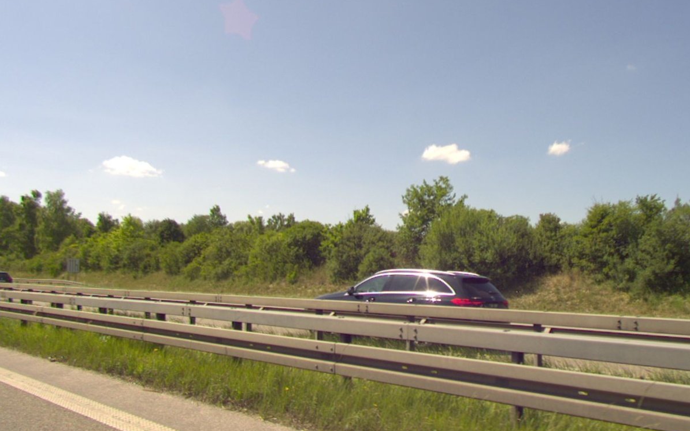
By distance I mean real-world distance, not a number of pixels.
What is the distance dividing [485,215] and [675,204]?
10.9 meters

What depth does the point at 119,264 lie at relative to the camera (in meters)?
75.9

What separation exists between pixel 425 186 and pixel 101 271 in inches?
2148

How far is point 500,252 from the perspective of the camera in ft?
111

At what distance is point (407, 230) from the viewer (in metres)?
42.1

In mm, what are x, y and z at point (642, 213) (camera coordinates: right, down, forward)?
(16949, -134, 31565)

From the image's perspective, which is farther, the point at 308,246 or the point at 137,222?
the point at 137,222

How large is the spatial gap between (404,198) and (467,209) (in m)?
6.97

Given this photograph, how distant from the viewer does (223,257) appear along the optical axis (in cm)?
5983

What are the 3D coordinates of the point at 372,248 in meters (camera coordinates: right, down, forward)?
(2.23, 2.54, 45.19)

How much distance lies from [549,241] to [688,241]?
8.41 meters

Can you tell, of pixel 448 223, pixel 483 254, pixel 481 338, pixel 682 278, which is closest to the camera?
pixel 481 338

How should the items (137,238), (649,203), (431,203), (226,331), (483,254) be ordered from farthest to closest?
(137,238)
(431,203)
(483,254)
(649,203)
(226,331)

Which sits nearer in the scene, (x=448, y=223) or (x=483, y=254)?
(x=483, y=254)

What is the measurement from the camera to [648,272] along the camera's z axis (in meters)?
28.1

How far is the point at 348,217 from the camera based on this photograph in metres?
48.9

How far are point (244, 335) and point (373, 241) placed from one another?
35.4 meters

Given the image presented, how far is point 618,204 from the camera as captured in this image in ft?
107

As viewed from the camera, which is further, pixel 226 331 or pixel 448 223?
pixel 448 223

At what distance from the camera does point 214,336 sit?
11.2 meters

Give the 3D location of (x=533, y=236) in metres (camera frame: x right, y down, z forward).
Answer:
(12.07, 1.31, 36.05)

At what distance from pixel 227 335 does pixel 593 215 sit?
27.3 meters

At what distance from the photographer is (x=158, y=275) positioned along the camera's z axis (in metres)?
67.5
